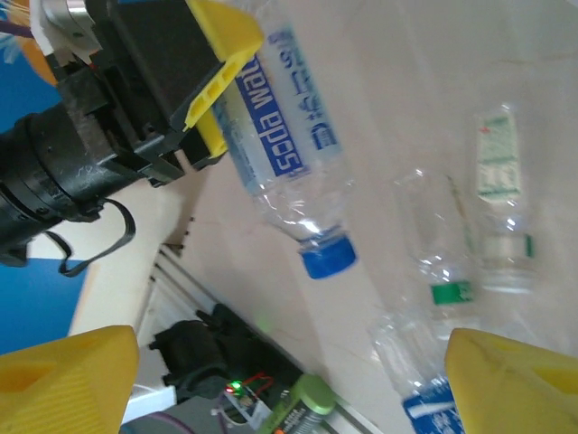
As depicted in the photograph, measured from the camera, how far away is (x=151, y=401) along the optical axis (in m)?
0.377

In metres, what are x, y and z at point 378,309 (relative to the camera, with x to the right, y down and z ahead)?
(0.105, 0.106, 0.408)

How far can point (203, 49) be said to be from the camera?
158 mm

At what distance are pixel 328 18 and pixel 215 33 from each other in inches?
17.04

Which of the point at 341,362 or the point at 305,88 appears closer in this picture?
the point at 305,88

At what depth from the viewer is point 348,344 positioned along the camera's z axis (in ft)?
1.397

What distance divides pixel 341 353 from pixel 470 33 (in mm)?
394

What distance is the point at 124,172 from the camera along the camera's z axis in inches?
6.93

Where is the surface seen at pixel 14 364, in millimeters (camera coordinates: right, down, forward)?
(-55, 30, 71)

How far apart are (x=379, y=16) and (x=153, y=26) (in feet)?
1.311

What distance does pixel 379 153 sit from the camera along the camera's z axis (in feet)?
1.429

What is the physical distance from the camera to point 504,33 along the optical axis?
36.3 centimetres

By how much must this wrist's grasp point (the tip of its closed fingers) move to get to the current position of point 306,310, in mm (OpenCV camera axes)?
(24, 91, 378)

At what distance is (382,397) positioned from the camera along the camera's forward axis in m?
0.390

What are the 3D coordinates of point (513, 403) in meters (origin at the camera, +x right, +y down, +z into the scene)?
(0.044, 0.036, 0.068)

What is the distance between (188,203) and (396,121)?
0.442m

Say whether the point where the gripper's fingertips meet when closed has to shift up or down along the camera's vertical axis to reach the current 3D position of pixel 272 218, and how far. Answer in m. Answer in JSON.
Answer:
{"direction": "up", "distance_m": 0.033}

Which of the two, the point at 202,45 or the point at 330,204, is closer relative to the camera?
the point at 202,45

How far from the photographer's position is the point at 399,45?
43.9cm

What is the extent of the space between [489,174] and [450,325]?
137mm

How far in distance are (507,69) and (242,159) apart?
1.041ft

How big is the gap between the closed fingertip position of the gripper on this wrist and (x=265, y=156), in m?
0.116

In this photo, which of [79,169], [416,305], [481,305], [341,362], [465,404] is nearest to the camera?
[465,404]

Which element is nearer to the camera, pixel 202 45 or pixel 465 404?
pixel 465 404

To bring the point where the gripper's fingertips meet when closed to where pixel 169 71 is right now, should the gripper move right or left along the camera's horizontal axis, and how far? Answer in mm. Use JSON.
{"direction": "left", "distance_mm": 54}

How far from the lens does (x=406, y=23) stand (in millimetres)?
437

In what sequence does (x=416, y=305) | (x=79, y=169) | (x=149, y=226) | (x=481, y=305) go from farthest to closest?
(x=149, y=226), (x=416, y=305), (x=481, y=305), (x=79, y=169)
